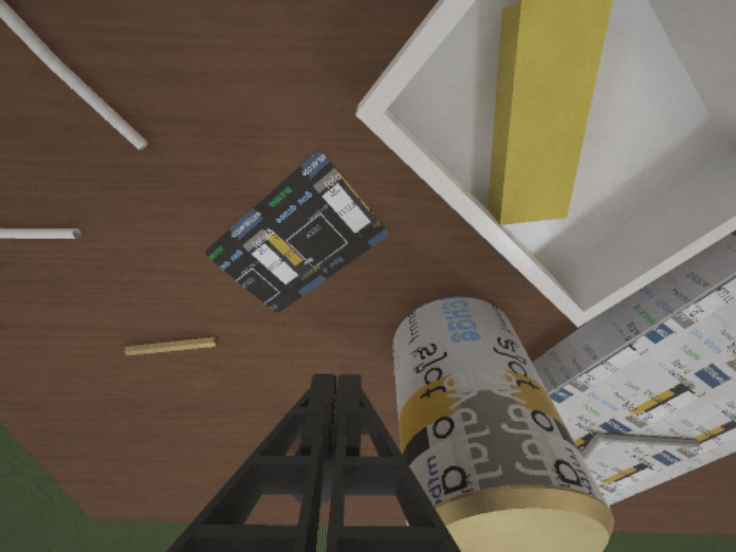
camera range to the block at (542, 105): 12.2 centimeters
depth reading for the can at (490, 436): 12.0 centimeters
est. distance the tray at (630, 153) to pixel (361, 373): 19.1 centimeters
the hex key at (637, 439)-the card at (298, 235) closer to camera: The card
